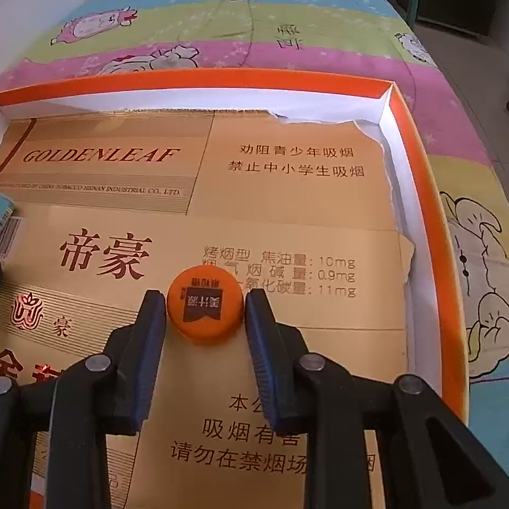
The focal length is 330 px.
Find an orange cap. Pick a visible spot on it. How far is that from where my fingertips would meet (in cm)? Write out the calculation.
Where the fingertips would meet: pixel (210, 305), depth ~ 12.9 cm
Orange cap: pixel (204, 298), depth ~ 12.0 cm
Forward = object depth - fingertip depth = 12.0 - 12.9 = -0.9 cm
Right of the fingertips ~ -0.2 cm
Down from the fingertips ~ -0.5 cm
Total distance = sqrt(forward**2 + right**2 + down**2) = sqrt((-0.9)**2 + (-0.2)**2 + (-0.5)**2) = 1.0 cm
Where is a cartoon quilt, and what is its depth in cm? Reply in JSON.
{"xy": [221, 15], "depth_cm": 31.8}
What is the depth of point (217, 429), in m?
0.10
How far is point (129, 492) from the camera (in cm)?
9.1
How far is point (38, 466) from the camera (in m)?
0.10
